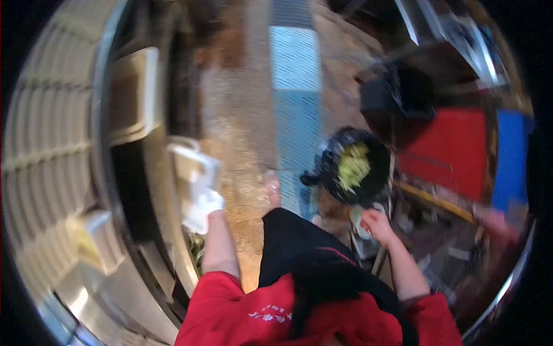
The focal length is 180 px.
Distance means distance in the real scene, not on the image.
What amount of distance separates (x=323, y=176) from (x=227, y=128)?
0.595 m

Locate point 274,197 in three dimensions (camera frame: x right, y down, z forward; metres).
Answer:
(0.026, 0.134, 1.024)

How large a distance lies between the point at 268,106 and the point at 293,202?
0.608 meters

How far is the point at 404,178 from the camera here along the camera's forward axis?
0.954 metres

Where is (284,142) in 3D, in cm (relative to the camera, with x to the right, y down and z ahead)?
(8.3, -18.8, 104.4)

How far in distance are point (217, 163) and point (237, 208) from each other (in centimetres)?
56.5

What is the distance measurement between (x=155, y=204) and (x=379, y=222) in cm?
75.6

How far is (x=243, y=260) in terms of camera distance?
1.192m

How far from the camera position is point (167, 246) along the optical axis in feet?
2.054

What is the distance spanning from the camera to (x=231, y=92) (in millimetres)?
936

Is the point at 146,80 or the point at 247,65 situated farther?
the point at 247,65

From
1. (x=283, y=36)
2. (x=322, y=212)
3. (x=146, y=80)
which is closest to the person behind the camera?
(x=146, y=80)

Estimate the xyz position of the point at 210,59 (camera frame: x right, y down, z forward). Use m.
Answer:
(-0.357, -0.681, 0.848)

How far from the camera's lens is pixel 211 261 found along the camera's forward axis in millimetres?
351

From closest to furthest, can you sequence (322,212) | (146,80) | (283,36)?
(146,80) < (283,36) < (322,212)

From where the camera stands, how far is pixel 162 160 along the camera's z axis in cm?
54.7

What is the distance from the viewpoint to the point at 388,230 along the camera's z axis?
1.201ft

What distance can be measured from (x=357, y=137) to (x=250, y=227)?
32.97 inches

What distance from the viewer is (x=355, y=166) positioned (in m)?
0.845

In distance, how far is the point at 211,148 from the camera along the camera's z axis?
39.44 inches

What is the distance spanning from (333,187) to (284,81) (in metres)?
0.672

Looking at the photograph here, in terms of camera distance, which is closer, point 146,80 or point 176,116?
point 146,80
